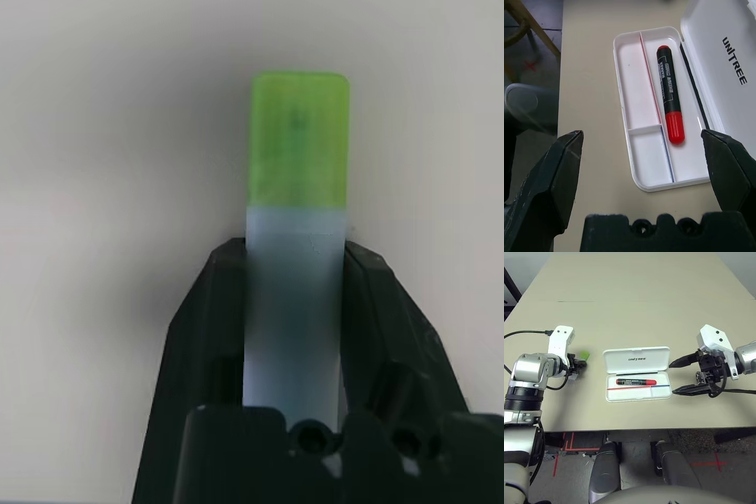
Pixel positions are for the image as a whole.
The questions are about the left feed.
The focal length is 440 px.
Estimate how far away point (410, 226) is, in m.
0.116
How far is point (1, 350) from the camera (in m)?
0.122
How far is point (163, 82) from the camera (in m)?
0.116
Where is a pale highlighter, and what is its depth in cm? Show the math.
Pixel: (296, 249)
Opposite edges: (246, 246), (344, 250)
Span in the image = √((344 − 246)² + (250 − 246)²) = 98 px
Real span ≈ 2.4 cm
Depth = focal length × real span ÷ span in the image = 440 × 2.4 ÷ 98 = 10.8 cm
